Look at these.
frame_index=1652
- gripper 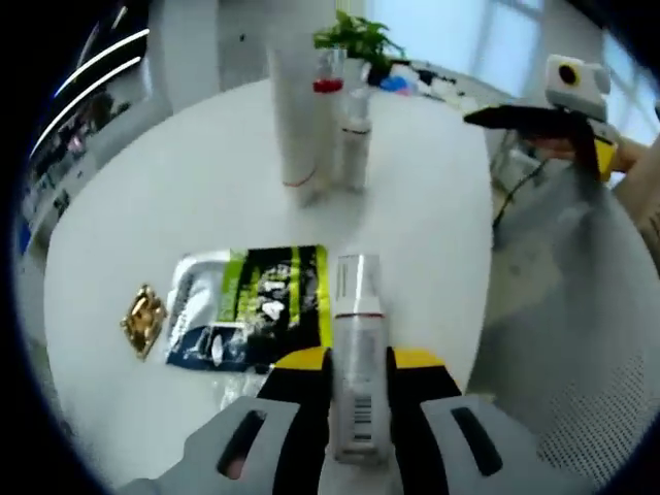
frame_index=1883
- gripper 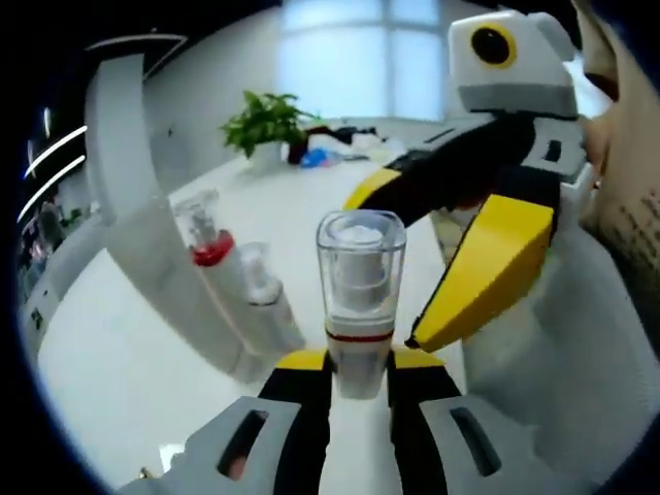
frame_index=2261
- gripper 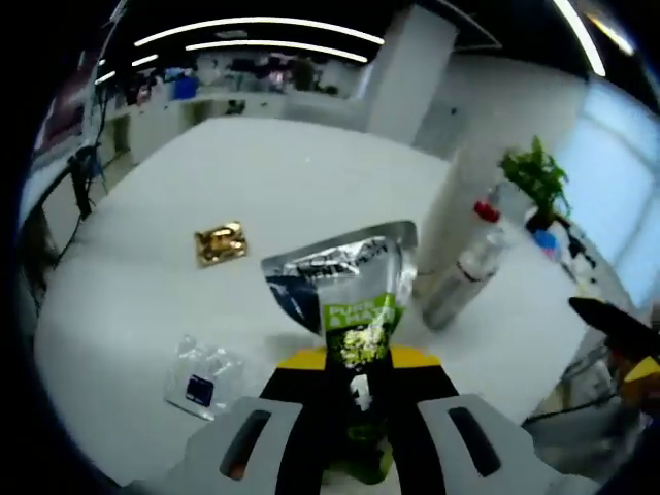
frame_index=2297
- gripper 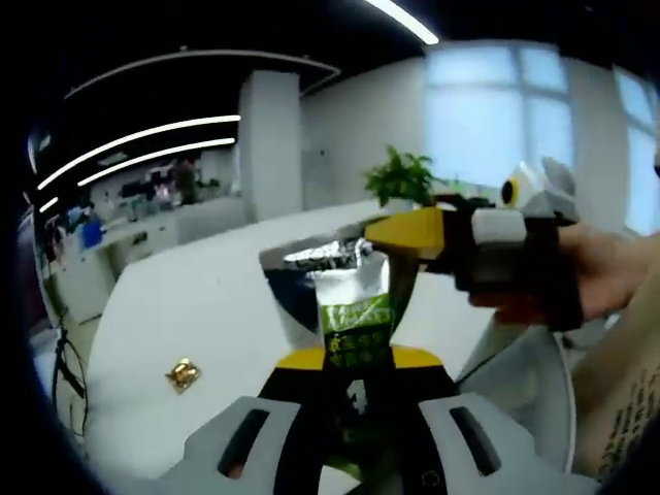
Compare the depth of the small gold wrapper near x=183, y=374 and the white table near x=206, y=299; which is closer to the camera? the small gold wrapper
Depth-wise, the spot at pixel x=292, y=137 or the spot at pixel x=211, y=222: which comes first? the spot at pixel x=211, y=222
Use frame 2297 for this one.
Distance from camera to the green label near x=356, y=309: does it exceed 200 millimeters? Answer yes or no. no
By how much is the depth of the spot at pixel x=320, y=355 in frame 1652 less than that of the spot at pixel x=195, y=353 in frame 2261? 33 millimeters
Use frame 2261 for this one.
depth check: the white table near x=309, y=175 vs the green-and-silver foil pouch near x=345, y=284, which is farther the white table
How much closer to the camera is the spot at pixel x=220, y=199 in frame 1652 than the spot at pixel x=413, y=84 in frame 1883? 1325 millimeters
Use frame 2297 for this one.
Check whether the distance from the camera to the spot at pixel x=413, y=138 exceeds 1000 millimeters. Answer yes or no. yes
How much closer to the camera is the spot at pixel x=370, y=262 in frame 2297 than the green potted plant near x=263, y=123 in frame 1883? 551 millimeters
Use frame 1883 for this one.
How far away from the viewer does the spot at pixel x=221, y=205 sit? 569 millimeters
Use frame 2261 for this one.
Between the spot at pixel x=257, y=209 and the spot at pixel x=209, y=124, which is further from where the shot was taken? the spot at pixel x=209, y=124
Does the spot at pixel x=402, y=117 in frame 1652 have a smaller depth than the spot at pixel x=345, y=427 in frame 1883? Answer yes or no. no
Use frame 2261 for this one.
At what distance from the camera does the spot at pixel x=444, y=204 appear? 176 millimeters
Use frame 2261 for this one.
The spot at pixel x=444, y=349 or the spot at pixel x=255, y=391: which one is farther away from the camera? the spot at pixel x=444, y=349
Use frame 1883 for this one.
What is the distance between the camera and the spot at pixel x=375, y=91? 1654 millimeters
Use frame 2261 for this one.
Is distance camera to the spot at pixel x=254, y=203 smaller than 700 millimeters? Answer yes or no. yes
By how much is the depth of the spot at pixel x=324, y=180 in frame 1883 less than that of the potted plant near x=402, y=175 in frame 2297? 300 millimeters
